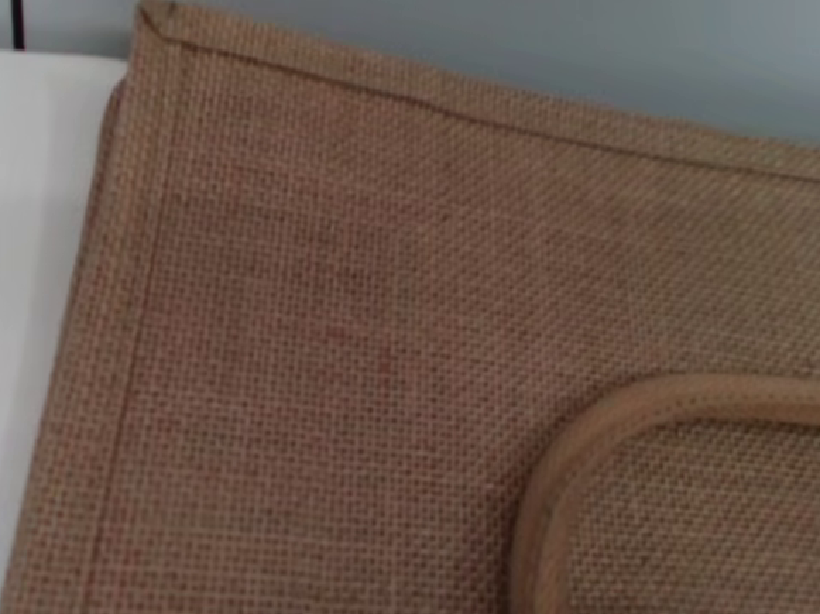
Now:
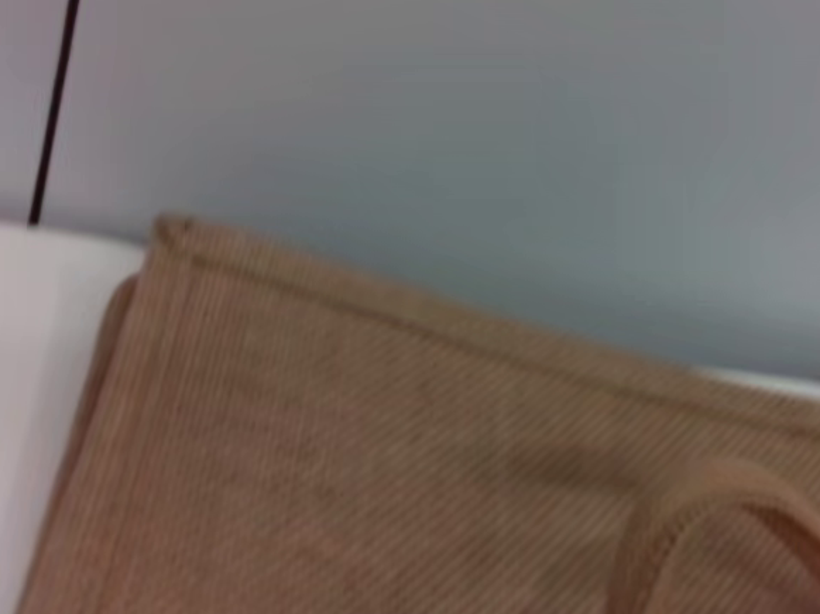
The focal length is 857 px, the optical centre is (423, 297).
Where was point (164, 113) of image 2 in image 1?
out of view
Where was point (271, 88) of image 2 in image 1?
out of view
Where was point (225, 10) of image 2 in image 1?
out of view
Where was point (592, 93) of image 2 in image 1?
out of view
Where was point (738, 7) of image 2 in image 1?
out of view
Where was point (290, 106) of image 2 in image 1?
out of view
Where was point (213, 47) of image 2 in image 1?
out of view
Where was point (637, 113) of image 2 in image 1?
out of view
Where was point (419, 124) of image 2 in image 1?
out of view
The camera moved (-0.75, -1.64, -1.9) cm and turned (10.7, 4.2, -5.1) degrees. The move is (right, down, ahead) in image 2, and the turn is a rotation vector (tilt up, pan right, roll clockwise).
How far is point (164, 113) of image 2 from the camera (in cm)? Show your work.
Same point in image 1: out of view, so can't triangulate
Depth by eye ≈ 28.2 cm
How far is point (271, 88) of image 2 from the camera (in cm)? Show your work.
Same point in image 1: out of view, so can't triangulate
Depth by eye ≈ 27.9 cm
